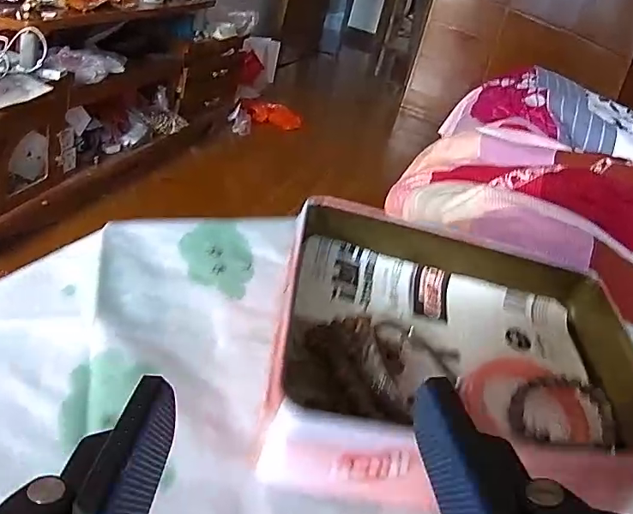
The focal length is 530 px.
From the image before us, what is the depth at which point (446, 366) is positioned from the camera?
0.917ft

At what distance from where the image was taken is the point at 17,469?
162 mm

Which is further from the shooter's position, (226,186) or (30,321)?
(226,186)

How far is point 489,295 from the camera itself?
0.327 meters

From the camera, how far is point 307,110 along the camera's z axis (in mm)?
2591

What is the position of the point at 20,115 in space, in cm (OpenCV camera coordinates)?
(-64.7, -31.2, 99.6)

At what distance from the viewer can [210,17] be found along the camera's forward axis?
1725 millimetres

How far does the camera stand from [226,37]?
171.6 cm

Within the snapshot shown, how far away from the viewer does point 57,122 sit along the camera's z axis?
1.159 m

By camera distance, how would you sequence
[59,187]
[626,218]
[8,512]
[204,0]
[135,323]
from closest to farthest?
1. [8,512]
2. [135,323]
3. [626,218]
4. [59,187]
5. [204,0]

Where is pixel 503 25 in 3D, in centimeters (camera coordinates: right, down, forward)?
(106.9, -130.6, 265.2)

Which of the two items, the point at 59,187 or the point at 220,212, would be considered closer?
the point at 59,187

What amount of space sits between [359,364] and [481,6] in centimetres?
297.5

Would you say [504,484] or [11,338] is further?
[11,338]

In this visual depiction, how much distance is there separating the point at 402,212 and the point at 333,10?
10.906 ft

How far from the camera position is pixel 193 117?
5.916 feet

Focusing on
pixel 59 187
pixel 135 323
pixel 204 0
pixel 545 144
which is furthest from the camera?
pixel 204 0

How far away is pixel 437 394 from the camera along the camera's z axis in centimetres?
10.6

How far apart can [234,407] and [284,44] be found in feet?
10.472

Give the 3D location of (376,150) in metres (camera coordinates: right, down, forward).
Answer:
(0.277, -0.490, 2.388)

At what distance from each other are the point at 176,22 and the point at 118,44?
0.758ft

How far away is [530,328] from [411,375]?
0.381ft

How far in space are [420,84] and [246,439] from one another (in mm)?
3065
